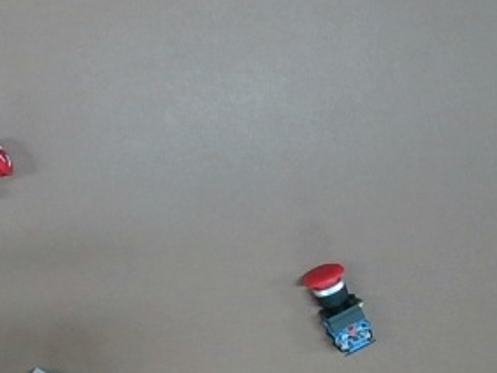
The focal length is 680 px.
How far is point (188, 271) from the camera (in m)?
0.63
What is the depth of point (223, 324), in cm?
63.7
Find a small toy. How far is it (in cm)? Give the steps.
Pixel: (343, 317)
Edge pixels: (319, 266), (360, 349)
Size in the image = √((360 - 319)² + (349 - 266)²) = 93 px
Actual size ≈ 8.4 cm
Depth = focal length · actual size / size in the image = 680 · 8.4 / 93 = 61.4 cm
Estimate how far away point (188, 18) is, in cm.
61.8
